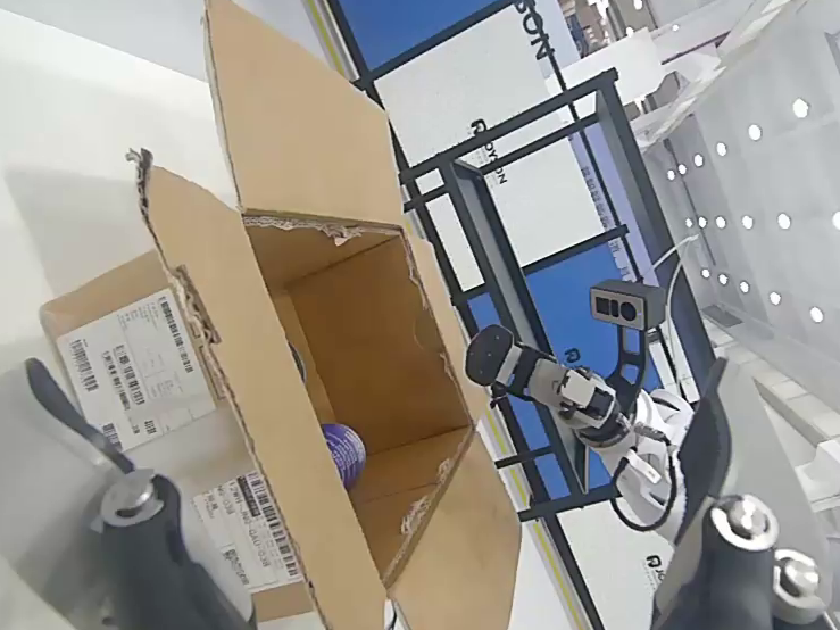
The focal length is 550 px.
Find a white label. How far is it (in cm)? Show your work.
Pixel: (134, 369)
Opposite edges: (111, 314), (162, 433)
Size in pixels = √((162 − 111)² + (433 − 314)²) = 129 px
True size ≈ 7.6 cm
Distance from the camera = focal length × true size ÷ size in pixels = 550 × 7.6 ÷ 129 = 32.4 cm
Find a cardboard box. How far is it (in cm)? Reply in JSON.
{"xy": [316, 281], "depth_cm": 61.4}
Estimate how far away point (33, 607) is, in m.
0.269
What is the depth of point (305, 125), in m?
0.380
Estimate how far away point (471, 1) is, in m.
3.021
